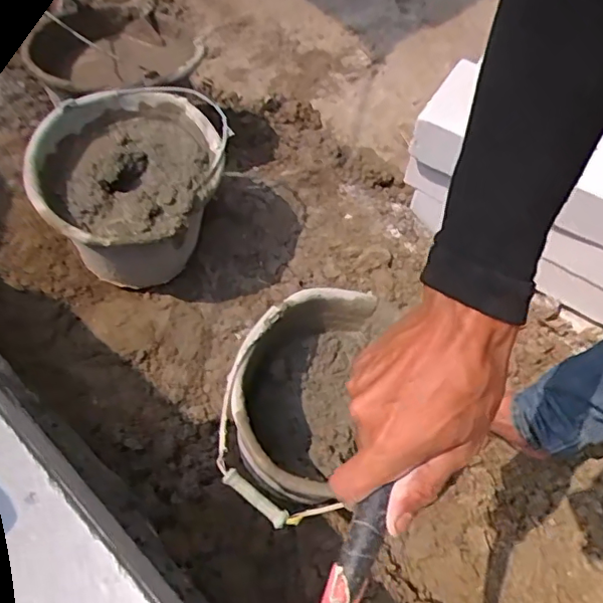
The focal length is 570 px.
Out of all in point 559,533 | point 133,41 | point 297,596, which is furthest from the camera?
point 133,41

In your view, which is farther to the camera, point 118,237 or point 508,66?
point 118,237

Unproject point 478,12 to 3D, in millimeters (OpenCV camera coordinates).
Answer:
(400, -651, 1291)

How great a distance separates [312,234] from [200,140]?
0.868ft

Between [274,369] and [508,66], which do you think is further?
[274,369]

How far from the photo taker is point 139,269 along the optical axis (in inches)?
33.65

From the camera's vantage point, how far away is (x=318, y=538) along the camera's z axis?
29.13 inches

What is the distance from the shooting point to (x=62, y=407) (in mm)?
793

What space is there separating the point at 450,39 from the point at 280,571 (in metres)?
1.152

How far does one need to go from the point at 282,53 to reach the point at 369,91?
0.214 m

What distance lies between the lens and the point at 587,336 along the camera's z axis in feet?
3.547

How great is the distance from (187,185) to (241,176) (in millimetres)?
237

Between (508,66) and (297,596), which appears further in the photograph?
(297,596)

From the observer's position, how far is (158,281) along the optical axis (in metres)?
0.902

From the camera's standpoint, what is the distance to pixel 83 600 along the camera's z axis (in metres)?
0.369

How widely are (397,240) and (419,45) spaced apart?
52.5 centimetres

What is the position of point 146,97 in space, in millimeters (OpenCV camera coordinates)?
(-231, -302, 851)

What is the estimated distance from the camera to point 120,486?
23.13 inches

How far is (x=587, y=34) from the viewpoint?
314mm

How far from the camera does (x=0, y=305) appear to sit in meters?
0.906

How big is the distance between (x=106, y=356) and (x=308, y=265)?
0.358 metres

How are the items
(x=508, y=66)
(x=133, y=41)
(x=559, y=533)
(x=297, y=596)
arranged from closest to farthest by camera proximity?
(x=508, y=66), (x=297, y=596), (x=559, y=533), (x=133, y=41)

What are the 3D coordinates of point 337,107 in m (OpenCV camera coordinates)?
(0.081, -0.439, 1.293)
